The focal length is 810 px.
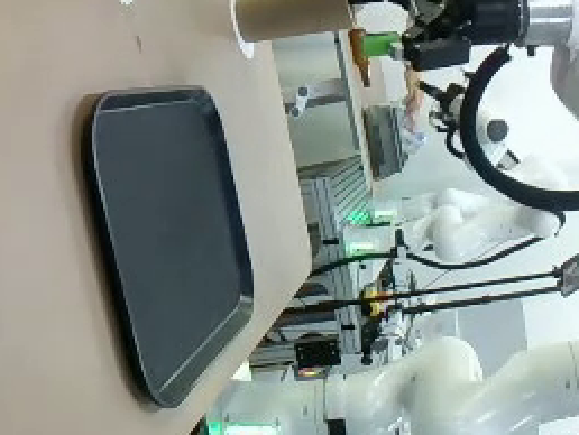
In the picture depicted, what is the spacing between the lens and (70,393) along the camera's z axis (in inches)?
20.45

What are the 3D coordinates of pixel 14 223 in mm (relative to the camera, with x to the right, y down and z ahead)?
(-171, 2, 487)

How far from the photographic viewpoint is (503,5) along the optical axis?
732 millimetres

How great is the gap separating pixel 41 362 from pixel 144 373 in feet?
0.42

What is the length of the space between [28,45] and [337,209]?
224.0 centimetres

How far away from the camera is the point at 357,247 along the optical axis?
8.894 ft

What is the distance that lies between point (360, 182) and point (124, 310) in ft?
7.33

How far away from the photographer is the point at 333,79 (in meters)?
2.66

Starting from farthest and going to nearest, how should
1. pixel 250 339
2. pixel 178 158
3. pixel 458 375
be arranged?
1. pixel 458 375
2. pixel 250 339
3. pixel 178 158

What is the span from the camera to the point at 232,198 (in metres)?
0.90

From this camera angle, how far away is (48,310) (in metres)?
0.51

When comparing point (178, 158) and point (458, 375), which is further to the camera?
point (458, 375)

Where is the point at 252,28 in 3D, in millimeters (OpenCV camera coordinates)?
(-49, -265, 1114)

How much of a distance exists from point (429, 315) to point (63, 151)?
2430 mm

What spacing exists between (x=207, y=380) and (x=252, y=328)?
18.2 cm

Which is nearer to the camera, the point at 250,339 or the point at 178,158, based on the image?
the point at 178,158

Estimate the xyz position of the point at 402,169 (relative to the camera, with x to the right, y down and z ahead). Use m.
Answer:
(0.418, -0.180, 2.975)

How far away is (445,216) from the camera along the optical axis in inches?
111.92

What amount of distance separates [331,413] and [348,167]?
1711 mm

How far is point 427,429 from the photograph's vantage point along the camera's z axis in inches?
42.96

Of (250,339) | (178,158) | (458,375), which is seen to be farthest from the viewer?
(458,375)

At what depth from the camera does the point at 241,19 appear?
110.6 cm
